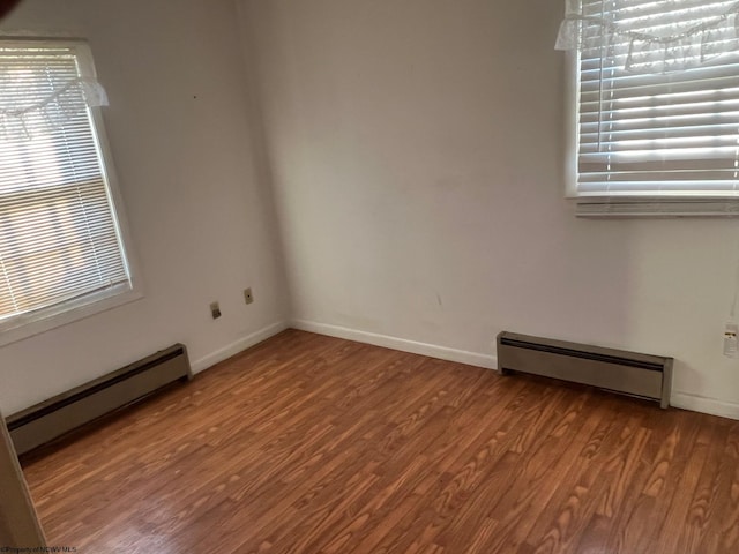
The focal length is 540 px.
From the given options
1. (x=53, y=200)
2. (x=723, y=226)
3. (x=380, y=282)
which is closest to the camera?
(x=723, y=226)

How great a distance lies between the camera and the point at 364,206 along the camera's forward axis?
3.29 m

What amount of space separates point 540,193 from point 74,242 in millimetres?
2358

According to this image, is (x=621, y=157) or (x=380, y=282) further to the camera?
(x=380, y=282)

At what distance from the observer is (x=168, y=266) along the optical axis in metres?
3.20

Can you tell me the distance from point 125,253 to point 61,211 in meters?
0.38

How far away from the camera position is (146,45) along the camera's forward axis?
117 inches

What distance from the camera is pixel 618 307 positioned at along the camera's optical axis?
257 cm

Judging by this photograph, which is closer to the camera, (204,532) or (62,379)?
(204,532)

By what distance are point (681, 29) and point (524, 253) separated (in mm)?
1146

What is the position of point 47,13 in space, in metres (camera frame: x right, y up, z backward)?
(-1.52, 1.24, -2.57)

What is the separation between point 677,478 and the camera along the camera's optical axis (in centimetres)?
205

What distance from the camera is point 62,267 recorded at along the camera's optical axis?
276 cm

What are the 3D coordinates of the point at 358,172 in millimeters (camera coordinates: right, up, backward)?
(-65, 622, -3240)

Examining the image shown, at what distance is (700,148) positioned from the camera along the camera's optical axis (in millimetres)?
2201

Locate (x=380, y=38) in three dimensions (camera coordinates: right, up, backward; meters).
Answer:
(0.06, 1.27, -2.90)

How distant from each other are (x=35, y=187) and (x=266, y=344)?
170 cm

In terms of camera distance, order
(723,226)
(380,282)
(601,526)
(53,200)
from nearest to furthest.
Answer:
(601,526), (723,226), (53,200), (380,282)

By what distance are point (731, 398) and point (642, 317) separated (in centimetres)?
49

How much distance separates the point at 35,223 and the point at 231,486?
1.58m

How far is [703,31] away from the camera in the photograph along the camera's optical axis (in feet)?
6.73

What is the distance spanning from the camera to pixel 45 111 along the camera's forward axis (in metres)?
2.60

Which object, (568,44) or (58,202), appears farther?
(58,202)
